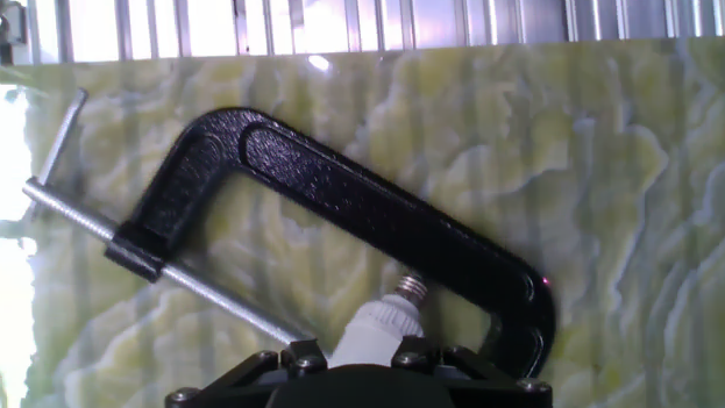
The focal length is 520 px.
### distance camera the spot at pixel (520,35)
Maybe 39.0 centimeters.

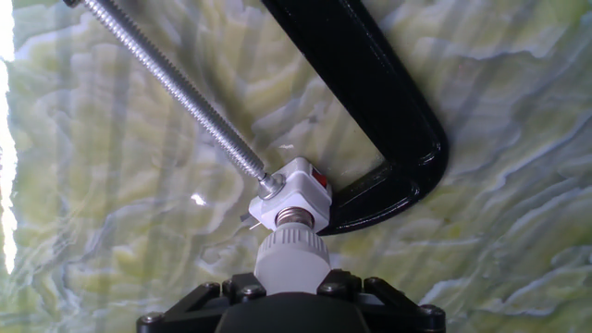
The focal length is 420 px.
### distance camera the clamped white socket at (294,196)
Maybe 28.6 centimeters.

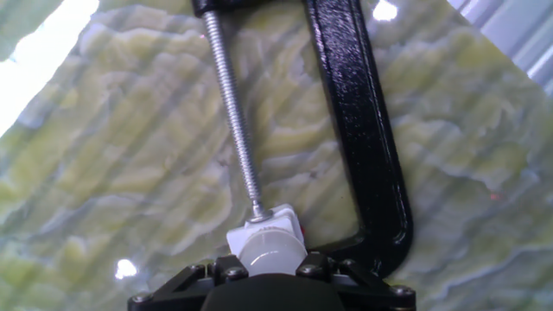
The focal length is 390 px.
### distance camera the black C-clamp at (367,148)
Maybe 32.4 centimeters.

